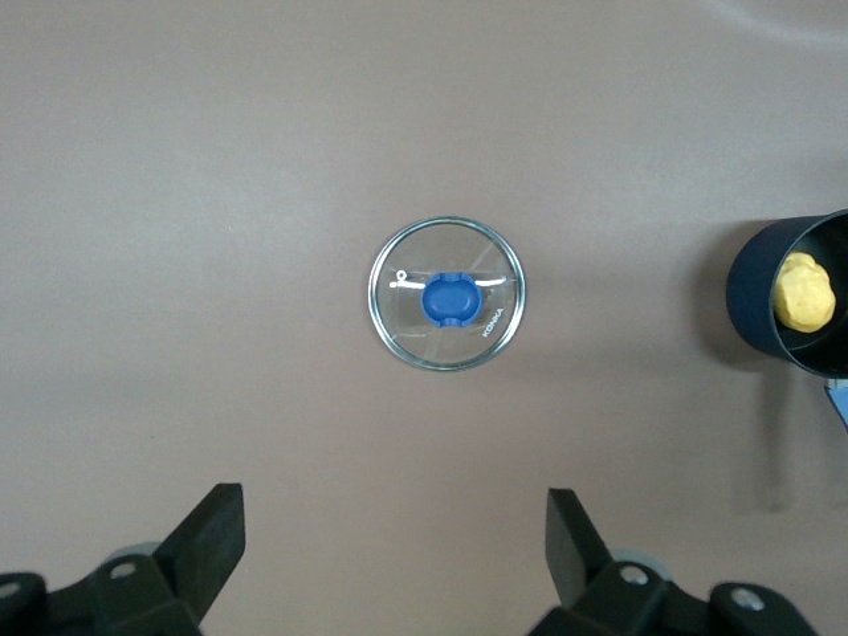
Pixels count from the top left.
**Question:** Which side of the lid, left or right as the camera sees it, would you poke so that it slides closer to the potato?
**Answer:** left

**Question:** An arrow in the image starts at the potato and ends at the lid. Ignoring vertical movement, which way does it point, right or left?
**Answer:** left

